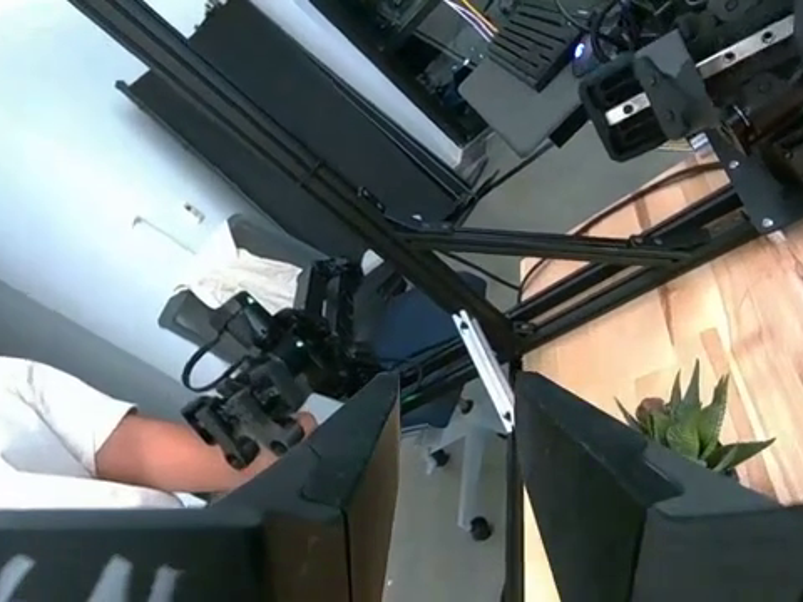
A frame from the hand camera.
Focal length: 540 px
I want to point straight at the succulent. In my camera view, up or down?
Down, toward the succulent.
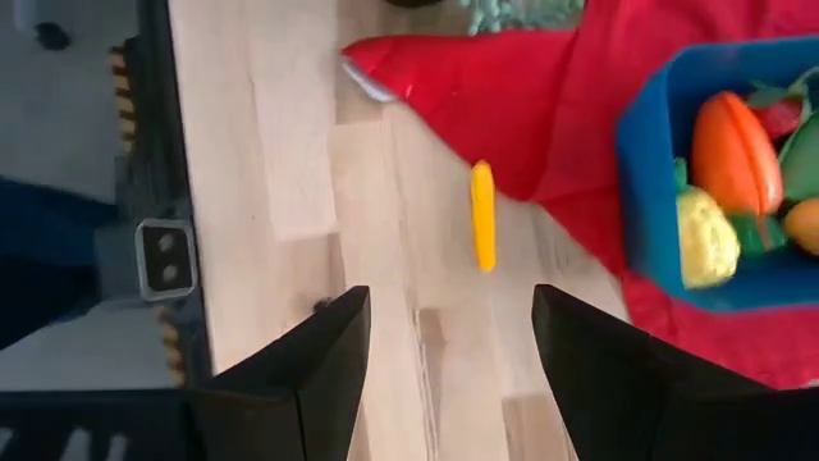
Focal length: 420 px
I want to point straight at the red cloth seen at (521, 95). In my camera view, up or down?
Up, toward the red cloth.
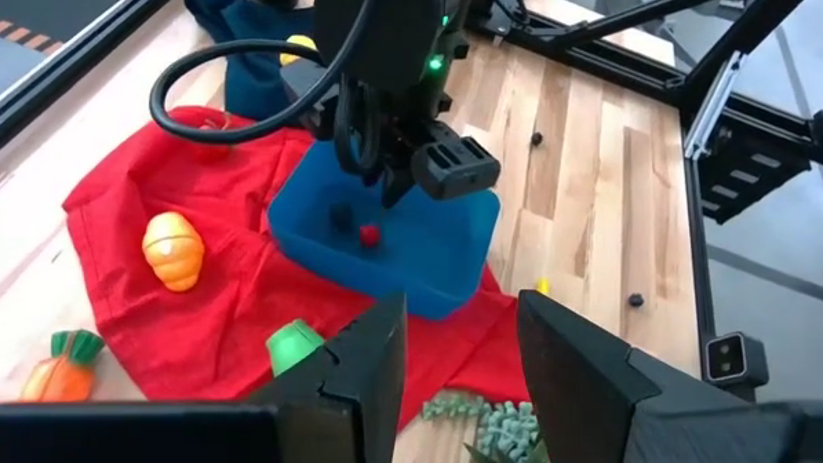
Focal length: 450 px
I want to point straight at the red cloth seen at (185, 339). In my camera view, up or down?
Down, toward the red cloth seen at (185, 339).
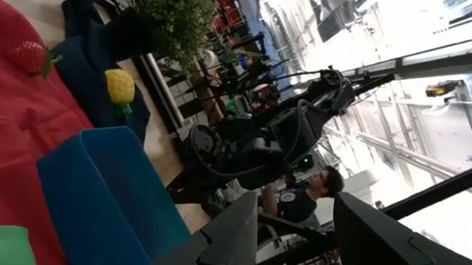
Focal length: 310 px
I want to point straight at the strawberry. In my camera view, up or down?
Up, toward the strawberry.
